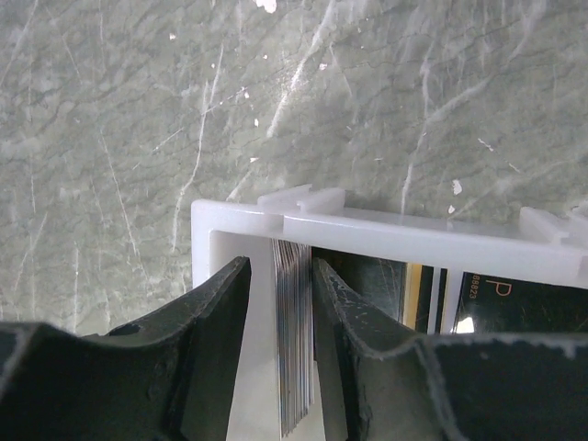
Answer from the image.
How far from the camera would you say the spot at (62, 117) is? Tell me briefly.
About 25.8 cm.
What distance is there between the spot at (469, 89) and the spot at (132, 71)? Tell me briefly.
19.7 cm or so.
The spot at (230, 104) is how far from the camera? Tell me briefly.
Depth: 20.6 cm.
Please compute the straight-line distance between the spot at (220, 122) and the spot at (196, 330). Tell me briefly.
Straight line: 15.6 cm.
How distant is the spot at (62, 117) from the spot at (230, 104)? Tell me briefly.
~14.1 cm
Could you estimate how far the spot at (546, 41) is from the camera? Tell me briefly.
Around 14.7 cm.
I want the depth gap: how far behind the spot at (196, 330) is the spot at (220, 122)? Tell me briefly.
Around 13.1 cm deeper.
